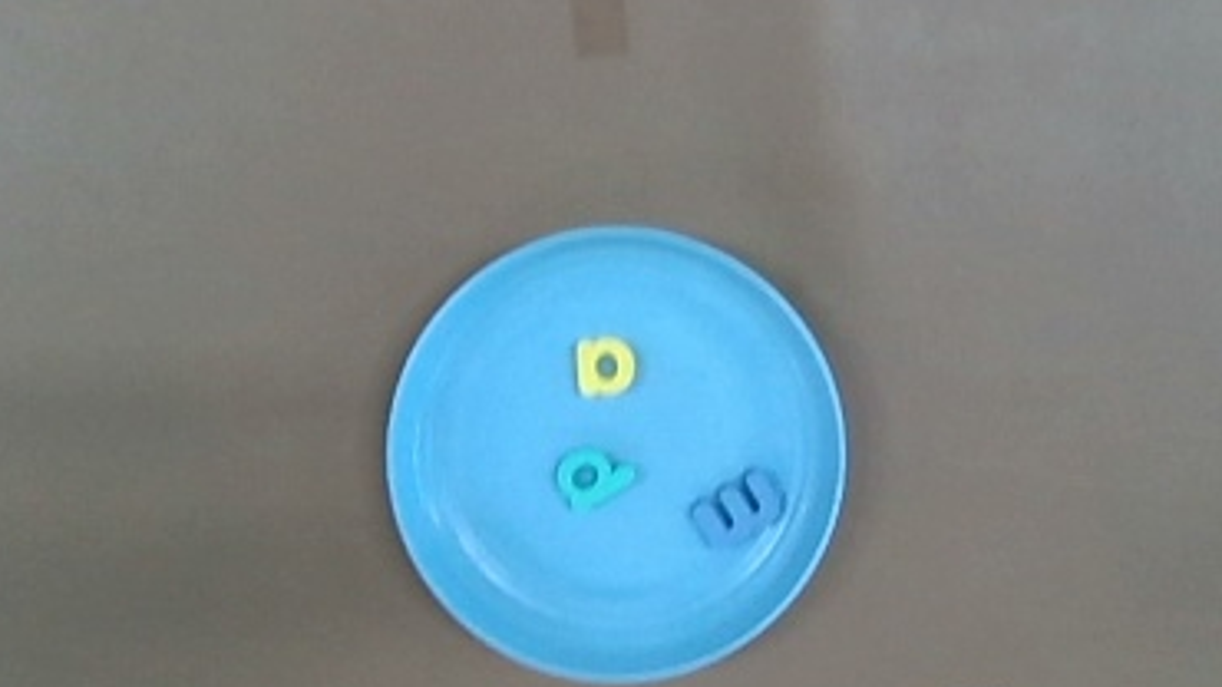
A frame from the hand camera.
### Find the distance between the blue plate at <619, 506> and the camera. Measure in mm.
~572 mm

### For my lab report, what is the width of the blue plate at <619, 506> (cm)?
~19.8 cm

